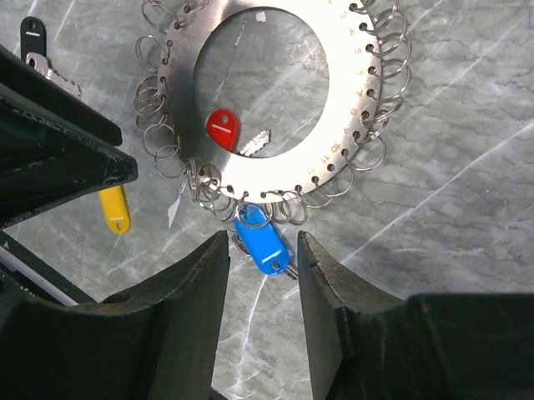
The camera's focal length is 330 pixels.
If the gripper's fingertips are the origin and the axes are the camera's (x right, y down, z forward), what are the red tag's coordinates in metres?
(-0.026, -0.066, 0.056)
